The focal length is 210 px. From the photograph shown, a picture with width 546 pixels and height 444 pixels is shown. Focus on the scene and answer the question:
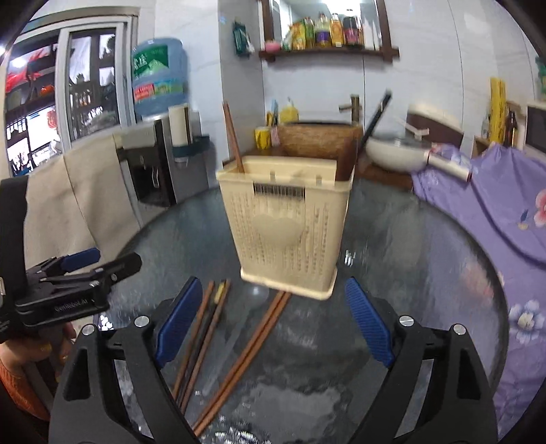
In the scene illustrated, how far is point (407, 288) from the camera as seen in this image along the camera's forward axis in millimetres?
249

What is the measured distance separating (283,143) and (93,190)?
3.118ft

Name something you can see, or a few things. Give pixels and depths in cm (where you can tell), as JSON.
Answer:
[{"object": "purple flowered cloth", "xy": [494, 212]}, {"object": "brown wooden handle", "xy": [345, 160], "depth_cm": 16.0}, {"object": "upright brown chopstick", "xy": [234, 136], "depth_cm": 25.4}, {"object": "dark chopstick", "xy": [375, 115]}, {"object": "beige slotted utensil holder", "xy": [286, 225], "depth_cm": 21.6}, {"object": "round glass table", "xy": [409, 246]}]

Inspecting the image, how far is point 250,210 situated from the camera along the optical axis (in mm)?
226

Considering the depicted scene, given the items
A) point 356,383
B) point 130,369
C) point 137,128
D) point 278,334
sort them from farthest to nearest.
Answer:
point 137,128, point 278,334, point 356,383, point 130,369

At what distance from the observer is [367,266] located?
301 mm

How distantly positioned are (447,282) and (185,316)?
1.186 ft

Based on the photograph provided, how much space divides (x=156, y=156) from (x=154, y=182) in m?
0.163

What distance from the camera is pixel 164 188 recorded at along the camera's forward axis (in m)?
0.861

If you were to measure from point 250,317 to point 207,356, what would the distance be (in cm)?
7.3

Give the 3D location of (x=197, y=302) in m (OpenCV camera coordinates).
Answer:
(-0.040, 0.043, 0.099)

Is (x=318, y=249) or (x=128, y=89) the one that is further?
(x=128, y=89)

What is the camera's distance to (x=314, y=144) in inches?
29.61

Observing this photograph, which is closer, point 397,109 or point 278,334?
point 278,334

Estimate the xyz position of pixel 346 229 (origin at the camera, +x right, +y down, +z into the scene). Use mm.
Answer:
(144, 17, 394)

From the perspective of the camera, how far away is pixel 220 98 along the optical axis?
0.826m

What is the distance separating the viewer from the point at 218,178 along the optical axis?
0.719 ft

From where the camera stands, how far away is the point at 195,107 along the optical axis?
0.896 metres
